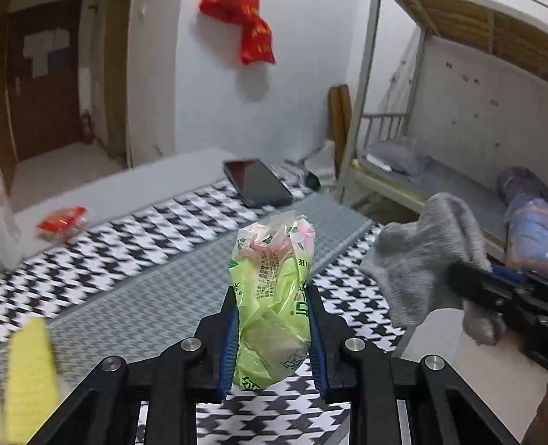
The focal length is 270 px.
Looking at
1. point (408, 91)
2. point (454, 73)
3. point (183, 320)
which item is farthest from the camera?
point (408, 91)

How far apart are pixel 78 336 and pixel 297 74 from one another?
1.892 m

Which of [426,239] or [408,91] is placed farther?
[408,91]

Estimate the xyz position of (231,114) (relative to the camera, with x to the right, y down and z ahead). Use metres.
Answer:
(-0.247, -0.623, 1.452)

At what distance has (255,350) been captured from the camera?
4.00 inches

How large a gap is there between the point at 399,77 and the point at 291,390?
2.300 metres

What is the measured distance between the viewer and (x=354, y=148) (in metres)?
1.335

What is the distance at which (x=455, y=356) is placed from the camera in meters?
0.205

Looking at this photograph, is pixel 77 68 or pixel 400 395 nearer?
pixel 400 395

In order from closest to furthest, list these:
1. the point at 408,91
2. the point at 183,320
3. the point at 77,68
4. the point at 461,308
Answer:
1. the point at 461,308
2. the point at 183,320
3. the point at 408,91
4. the point at 77,68

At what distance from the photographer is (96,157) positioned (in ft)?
7.844

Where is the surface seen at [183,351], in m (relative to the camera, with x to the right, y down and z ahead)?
(-0.029, 0.042, 0.076)

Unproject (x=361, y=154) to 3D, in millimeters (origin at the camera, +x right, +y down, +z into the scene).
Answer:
(503, -393, 1448)

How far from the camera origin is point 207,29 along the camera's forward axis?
3.462 feet

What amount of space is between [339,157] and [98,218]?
2.106 metres

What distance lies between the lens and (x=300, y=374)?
7.59 inches

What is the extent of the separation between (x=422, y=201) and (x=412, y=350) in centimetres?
116.7

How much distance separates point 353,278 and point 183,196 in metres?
0.277

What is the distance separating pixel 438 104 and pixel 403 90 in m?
0.313

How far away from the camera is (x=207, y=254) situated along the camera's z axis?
302 mm

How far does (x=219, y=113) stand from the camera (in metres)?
1.392

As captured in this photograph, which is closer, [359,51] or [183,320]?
[183,320]

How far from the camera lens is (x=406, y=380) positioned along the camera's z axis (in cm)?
6.5
